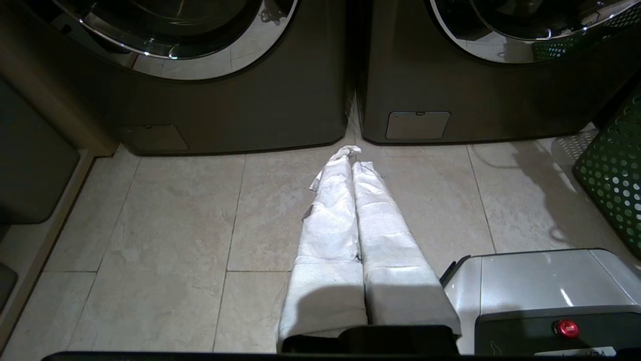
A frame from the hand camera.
Query: Please tell me the depth of the point at (137, 197) as seen from the camera.
A) 20.2 inches
B) 37.7 inches
C) 10.8 inches
D) 70.4 inches
Result: B
Query: What depth does the camera see the point at (288, 116) at?
A) 70.6 inches
B) 17.2 inches
C) 34.9 inches
Result: C
Query: How far does the point at (43, 22) lie from the point of view of this shot?
A) 24.8 inches
B) 52.0 inches
Result: A
Query: What's the distance to the point at (97, 284) from the camera position?
A) 52.4 inches
B) 32.5 inches
Result: B
Query: Along the viewing direction, how far away is the point at (219, 191)?
A) 20.1 inches
B) 10.7 inches
C) 37.6 inches
Result: C
Query: Estimate the distance between the camera and the point at (502, 37).
A) 38.5 inches
B) 26.3 inches
Result: B
Query: is the point at (471, 107) further away than 60 inches from cam
A) No
B) Yes
Result: A
